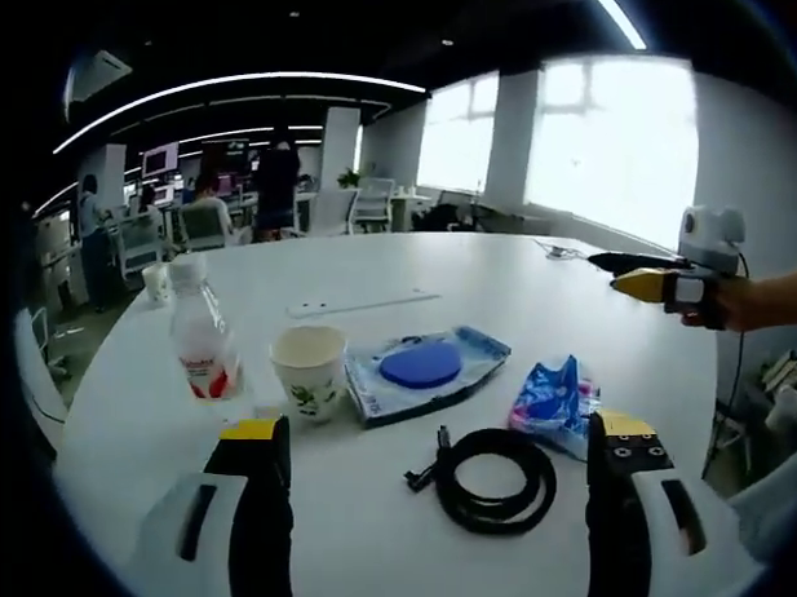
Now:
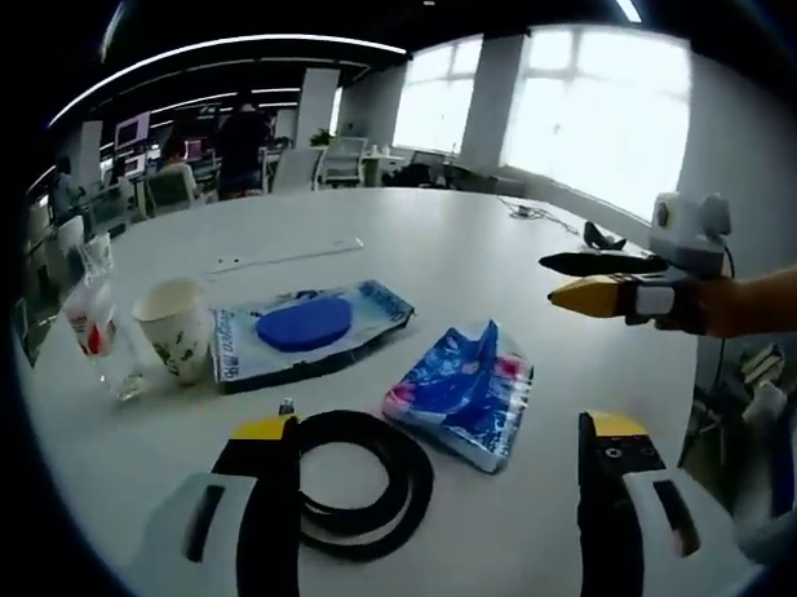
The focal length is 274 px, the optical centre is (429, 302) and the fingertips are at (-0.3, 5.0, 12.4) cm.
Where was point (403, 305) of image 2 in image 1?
[501, 346]
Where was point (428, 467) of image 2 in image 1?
[550, 465]
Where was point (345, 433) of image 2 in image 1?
[489, 447]
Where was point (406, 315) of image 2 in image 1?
[505, 355]
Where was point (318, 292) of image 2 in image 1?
[421, 338]
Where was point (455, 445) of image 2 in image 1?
[568, 446]
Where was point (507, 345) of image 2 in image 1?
[582, 373]
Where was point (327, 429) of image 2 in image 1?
[478, 444]
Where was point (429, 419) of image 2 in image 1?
[547, 430]
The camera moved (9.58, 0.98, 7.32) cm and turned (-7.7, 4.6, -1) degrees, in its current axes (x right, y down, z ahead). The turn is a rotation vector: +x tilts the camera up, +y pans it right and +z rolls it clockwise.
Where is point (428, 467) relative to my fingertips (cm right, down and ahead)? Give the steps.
In image 1: (550, 465)
Lens distortion: too large to triangulate
Depth by eye ≈ 16.3 cm
Right of the camera ≈ -0.1 cm
Down from the camera ≈ 11.3 cm
From the fingertips = (right, down, depth) - fingertips = (-0.1, 11.3, 16.3) - (-0.3, 5.0, 12.4) = (0.2, 6.3, 3.9) cm
Between the fingers? no
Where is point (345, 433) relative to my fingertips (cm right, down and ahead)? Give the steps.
In image 1: (489, 447)
Lens distortion: too large to triangulate
Depth by eye ≈ 17.8 cm
Right of the camera ≈ -6.2 cm
Down from the camera ≈ 9.6 cm
From the fingertips = (right, down, depth) - fingertips = (-6.2, 9.6, 17.8) - (-0.3, 5.0, 12.4) = (-5.9, 4.6, 5.4) cm
Between the fingers? no
